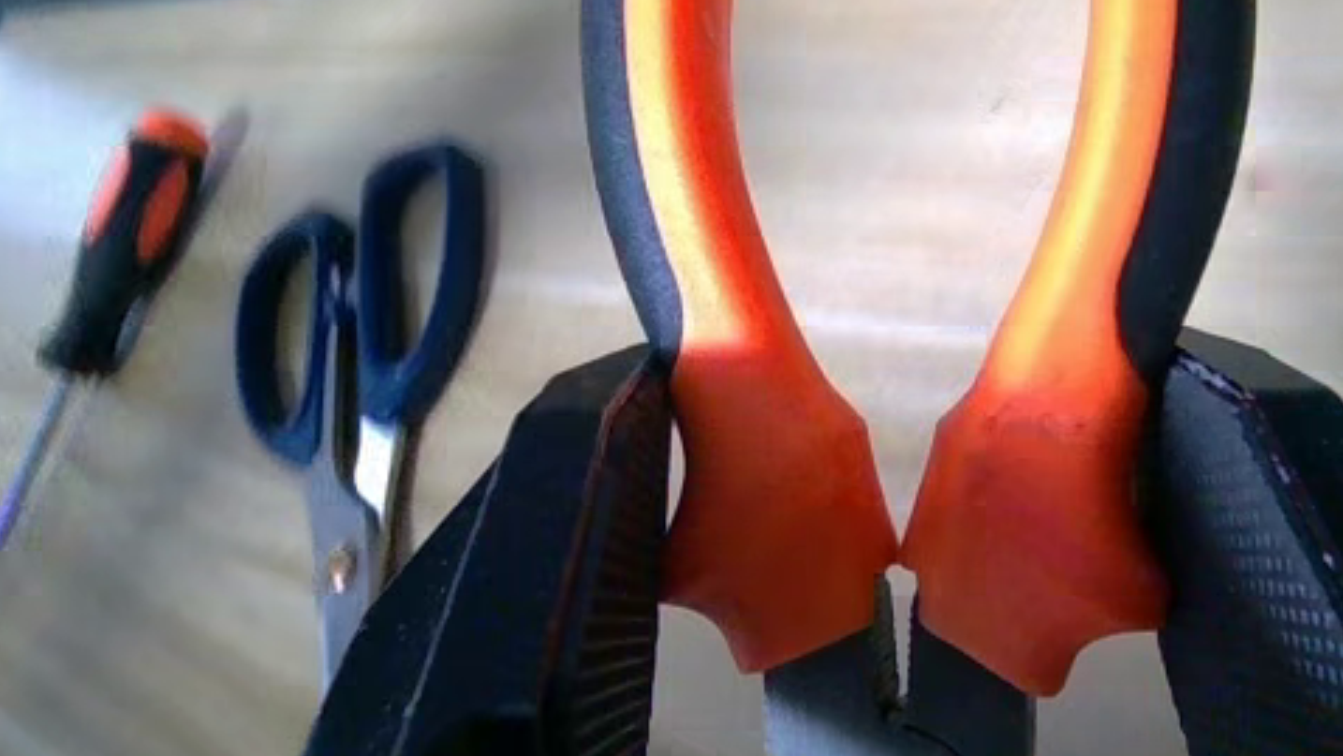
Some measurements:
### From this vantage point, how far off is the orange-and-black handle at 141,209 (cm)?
roughly 34.5 cm

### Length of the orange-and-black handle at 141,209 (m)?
roughly 0.088 m

